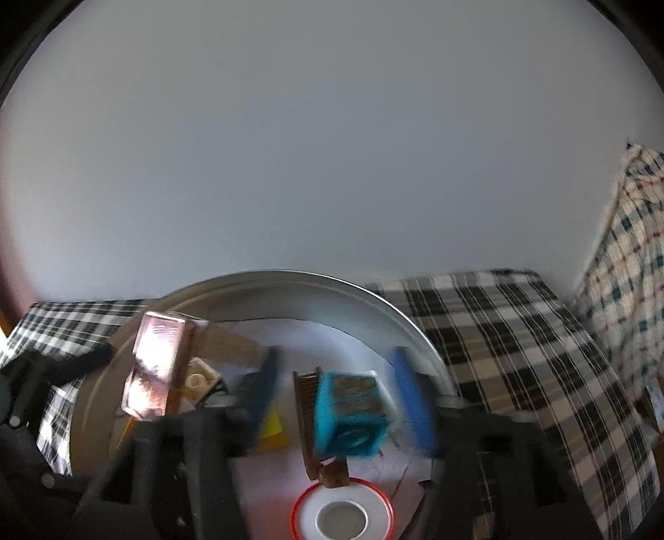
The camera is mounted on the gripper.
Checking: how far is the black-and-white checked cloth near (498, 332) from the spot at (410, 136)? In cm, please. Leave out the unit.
23.5
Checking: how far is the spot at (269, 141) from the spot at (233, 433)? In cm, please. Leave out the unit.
25.7
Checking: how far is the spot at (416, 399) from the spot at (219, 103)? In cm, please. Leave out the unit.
29.9
